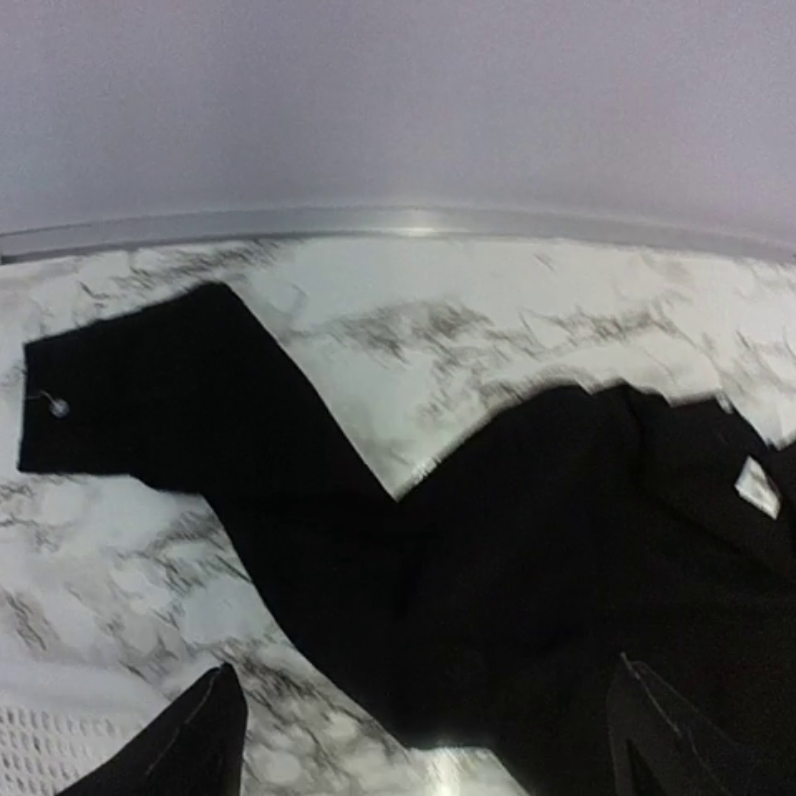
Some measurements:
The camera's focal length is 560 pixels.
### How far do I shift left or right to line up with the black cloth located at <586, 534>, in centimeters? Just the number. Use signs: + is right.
9.3

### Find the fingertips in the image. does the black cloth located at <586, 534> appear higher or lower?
higher

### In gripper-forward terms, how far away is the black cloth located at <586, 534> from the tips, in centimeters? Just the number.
18.8

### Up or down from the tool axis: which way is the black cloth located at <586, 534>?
down

